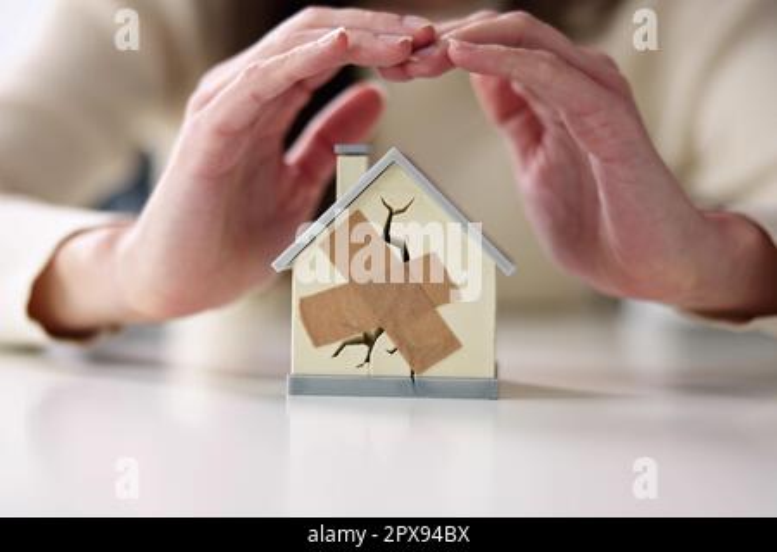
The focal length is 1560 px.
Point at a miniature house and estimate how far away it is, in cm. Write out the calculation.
Pixel: (392, 288)
Opposite edges: (363, 145), (413, 395)
Size in pixels = √((413 − 363)² + (395 − 145)²) = 255 px
Actual size ≈ 9.2 cm
Distance = focal length × actual size ÷ size in pixels = 1560 × 9.2 ÷ 255 = 56.3 cm
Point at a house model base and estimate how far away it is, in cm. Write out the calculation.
Pixel: (394, 387)
Opposite edges: (289, 385), (498, 388)
Size in pixels = √((498 − 289)² + (388 − 385)²) = 209 px
Actual size ≈ 7.6 cm
Distance = focal length × actual size ÷ size in pixels = 1560 × 7.6 ÷ 209 = 56.7 cm
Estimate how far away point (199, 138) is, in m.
0.58
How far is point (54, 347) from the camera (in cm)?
69.9
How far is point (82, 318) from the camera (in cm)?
67.6
